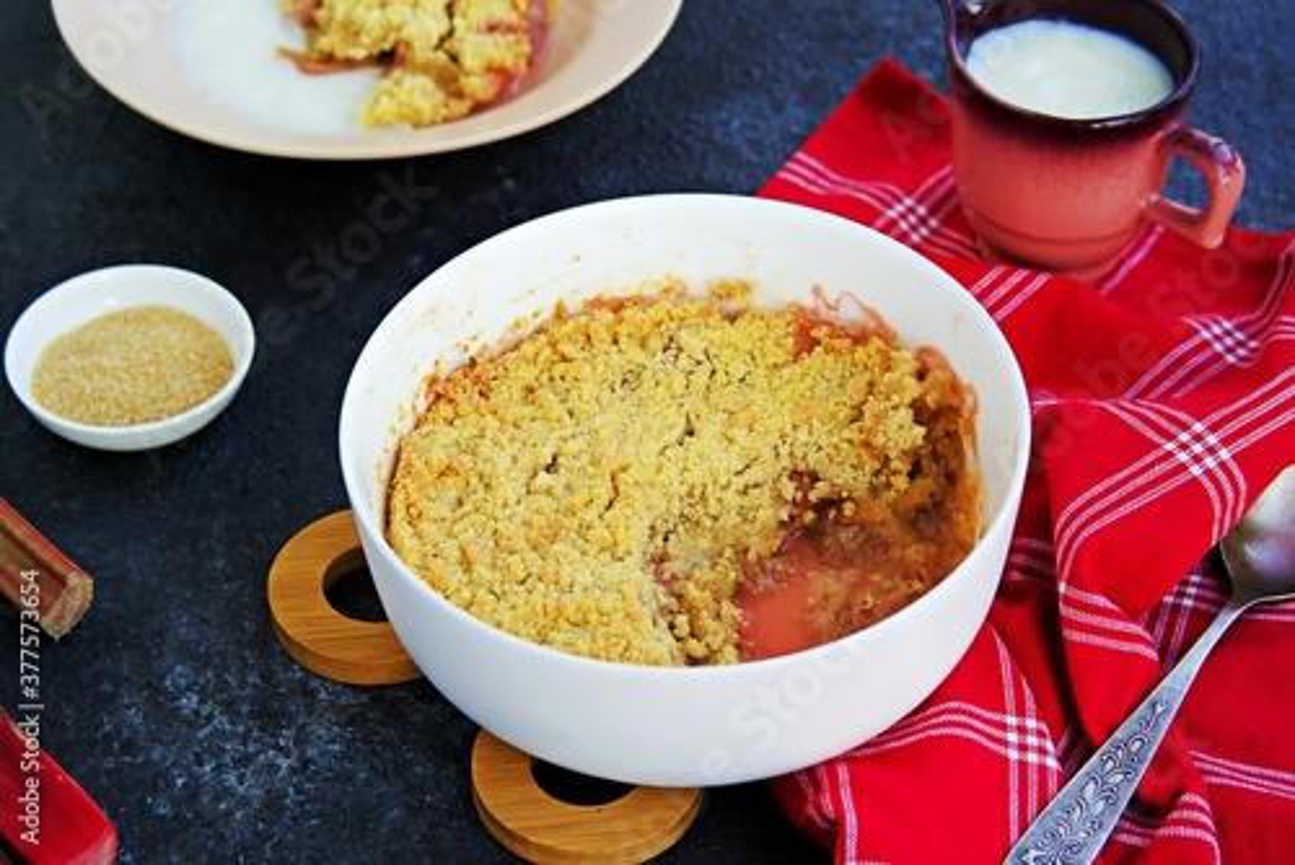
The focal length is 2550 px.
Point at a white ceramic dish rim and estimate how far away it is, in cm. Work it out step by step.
Position in the image: (599, 666)
Edges: (340, 433), (1013, 521)
Size in the image = sqrt((1013 - 340)**2 + (521 - 433)**2) = 679 px
Real size ~ 18.2 cm
Depth = focal length * real size / size in the image = 2550 * 18.2 / 679 = 68.4 cm
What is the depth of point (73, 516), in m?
0.827
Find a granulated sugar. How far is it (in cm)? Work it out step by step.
Position in the image: (133, 369)
Edges: (32, 384), (229, 350)
Size in the image = sqrt((229 - 32)**2 + (384 - 350)**2) = 200 px
Real size ~ 6.7 cm
Depth = focal length * real size / size in the image = 2550 * 6.7 / 200 = 85.4 cm
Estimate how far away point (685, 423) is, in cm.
79.5
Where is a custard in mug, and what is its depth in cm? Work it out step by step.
Position in the image: (1068, 71)
Edges: (967, 58), (1171, 84)
Size in the image = sqrt((1171 - 967)**2 + (84 - 58)**2) = 206 px
Real size ~ 7.0 cm
Depth = focal length * real size / size in the image = 2550 * 7.0 / 206 = 86.7 cm
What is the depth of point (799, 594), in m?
0.762
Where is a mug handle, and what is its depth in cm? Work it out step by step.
Position in the image: (1216, 182)
Edges: (1197, 244), (1203, 133)
Size in the image = sqrt((1203 - 1197)**2 + (244 - 133)**2) = 111 px
Real size ~ 3.7 cm
Depth = focal length * real size / size in the image = 2550 * 3.7 / 111 = 85.0 cm
